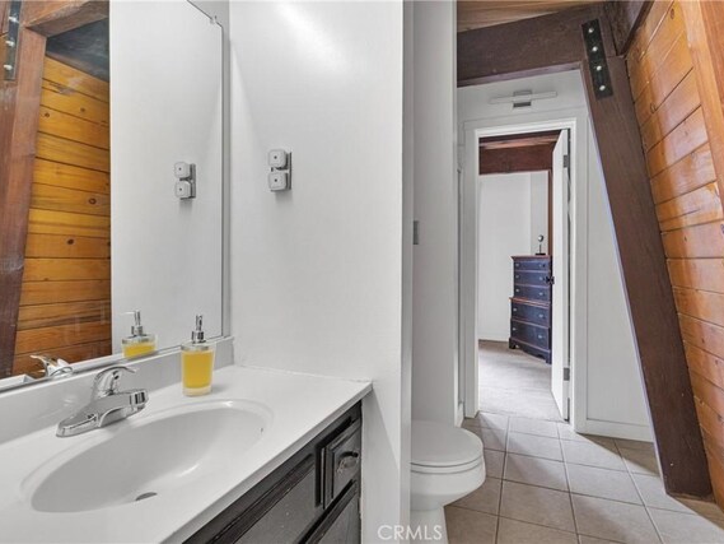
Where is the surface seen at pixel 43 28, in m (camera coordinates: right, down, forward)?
(-0.74, -0.57, 0.94)

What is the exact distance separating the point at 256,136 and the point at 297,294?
21.4 inches

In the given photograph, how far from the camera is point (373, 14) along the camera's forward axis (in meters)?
1.20

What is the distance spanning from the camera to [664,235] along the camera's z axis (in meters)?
2.02

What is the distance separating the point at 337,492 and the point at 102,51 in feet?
4.21

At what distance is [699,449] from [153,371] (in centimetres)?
249

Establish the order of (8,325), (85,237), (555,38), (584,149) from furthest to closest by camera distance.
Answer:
(584,149), (555,38), (85,237), (8,325)

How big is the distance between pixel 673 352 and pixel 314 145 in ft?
6.54

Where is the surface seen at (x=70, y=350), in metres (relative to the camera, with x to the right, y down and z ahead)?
(-0.71, 0.19, 0.98)

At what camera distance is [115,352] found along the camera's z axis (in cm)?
107

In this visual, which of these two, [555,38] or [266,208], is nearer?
[266,208]

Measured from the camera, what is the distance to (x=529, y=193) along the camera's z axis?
5566 mm

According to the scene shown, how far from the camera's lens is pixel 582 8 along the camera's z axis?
2058 millimetres

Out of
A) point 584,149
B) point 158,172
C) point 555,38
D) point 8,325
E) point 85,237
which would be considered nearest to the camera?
point 8,325

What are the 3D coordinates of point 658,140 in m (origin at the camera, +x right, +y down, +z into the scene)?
(1.28, -0.57, 1.86)

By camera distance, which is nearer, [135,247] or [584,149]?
[135,247]

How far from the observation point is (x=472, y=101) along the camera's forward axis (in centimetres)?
293

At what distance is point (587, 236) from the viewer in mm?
2767

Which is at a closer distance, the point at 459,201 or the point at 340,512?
the point at 340,512

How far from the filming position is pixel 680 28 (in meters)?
1.47

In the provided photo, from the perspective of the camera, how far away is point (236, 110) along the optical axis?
55.2 inches

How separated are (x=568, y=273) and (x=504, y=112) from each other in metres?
1.19

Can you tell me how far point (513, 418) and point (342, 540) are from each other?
231 cm
